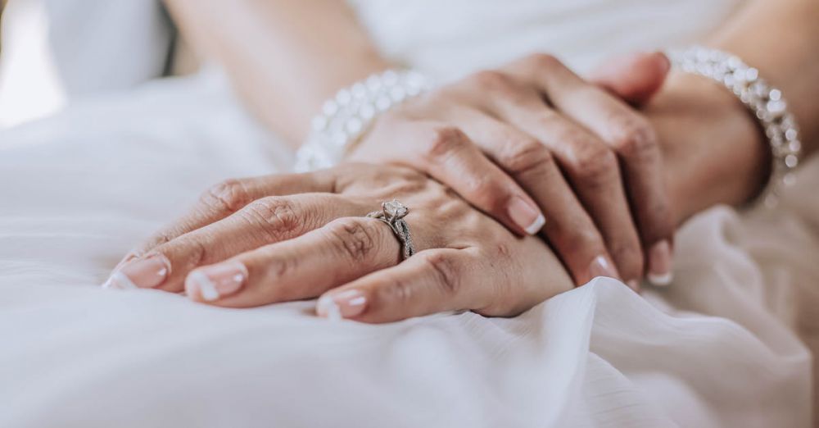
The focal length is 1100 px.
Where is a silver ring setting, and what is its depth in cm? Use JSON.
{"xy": [396, 224], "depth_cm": 32.4}
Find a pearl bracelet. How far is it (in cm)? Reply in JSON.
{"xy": [757, 105], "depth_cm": 44.9}
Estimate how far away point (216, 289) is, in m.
0.28
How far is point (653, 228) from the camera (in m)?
0.39
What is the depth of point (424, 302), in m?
0.30
